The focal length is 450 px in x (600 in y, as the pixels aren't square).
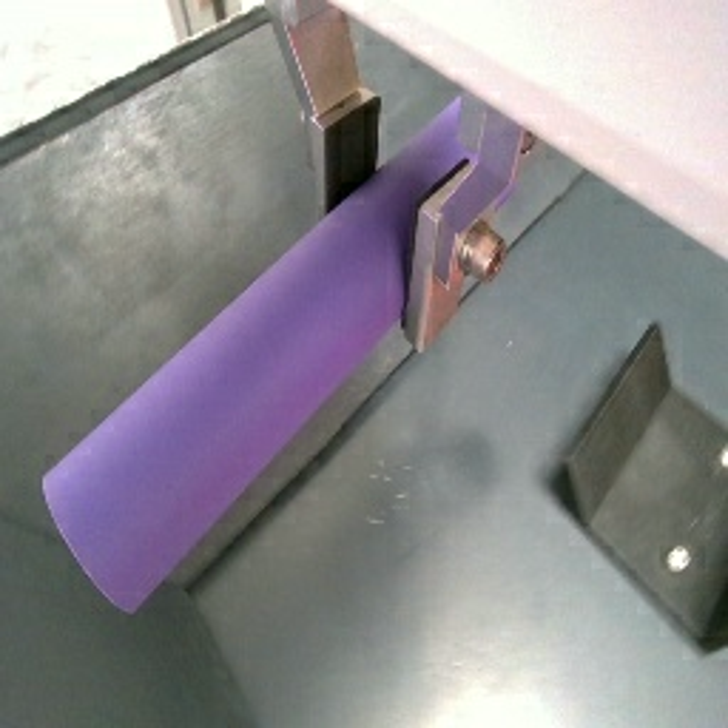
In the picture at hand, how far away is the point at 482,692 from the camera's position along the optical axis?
0.244m

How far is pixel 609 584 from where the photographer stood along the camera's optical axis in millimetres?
268

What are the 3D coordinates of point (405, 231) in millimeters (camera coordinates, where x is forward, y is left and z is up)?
(144, -16, 33)

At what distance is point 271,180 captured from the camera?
0.953 ft

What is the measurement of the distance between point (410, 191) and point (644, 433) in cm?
25.5

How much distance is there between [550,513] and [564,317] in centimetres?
13.6

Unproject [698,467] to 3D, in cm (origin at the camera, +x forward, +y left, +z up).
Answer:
(29.5, -22.9, -5.1)

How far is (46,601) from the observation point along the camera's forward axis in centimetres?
20.6

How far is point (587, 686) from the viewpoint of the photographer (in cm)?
24.4

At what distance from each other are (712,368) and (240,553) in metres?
0.364

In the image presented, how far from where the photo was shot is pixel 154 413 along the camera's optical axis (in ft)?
0.371

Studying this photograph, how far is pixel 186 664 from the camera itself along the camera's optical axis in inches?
9.12

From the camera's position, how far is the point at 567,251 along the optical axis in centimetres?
40.1

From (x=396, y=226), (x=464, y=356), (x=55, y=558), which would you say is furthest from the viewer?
(x=464, y=356)

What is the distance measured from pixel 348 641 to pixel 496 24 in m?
0.248

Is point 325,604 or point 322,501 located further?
point 322,501

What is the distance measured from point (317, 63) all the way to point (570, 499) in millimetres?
260

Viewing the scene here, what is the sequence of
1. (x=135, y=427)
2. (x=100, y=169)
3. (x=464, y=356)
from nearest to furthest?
(x=135, y=427) → (x=100, y=169) → (x=464, y=356)

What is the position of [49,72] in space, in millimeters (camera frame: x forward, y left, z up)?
(1590, 1101, 797)

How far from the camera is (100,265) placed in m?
0.243

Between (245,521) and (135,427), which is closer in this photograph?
(135,427)

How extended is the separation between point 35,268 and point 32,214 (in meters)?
0.021

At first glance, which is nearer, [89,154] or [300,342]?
[300,342]
